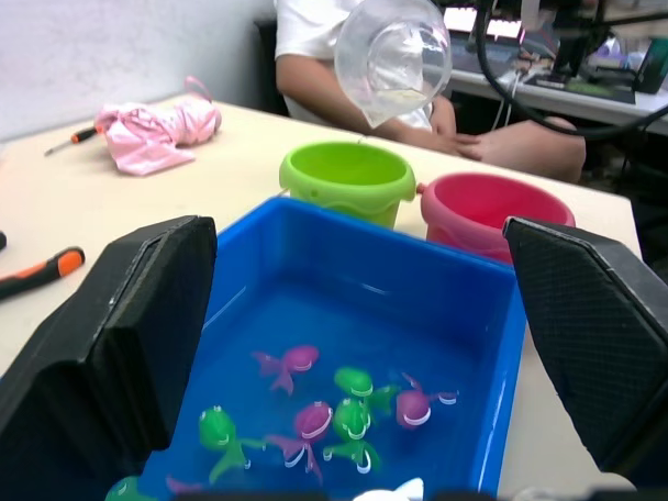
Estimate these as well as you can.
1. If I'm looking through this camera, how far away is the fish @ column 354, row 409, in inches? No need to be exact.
10 inches
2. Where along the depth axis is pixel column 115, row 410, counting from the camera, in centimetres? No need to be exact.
6 centimetres
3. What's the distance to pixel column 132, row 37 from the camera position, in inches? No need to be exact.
30 inches
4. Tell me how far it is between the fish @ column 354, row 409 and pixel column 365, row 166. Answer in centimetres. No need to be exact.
25 centimetres
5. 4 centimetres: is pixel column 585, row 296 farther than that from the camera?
yes
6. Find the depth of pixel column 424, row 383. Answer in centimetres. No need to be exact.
27 centimetres
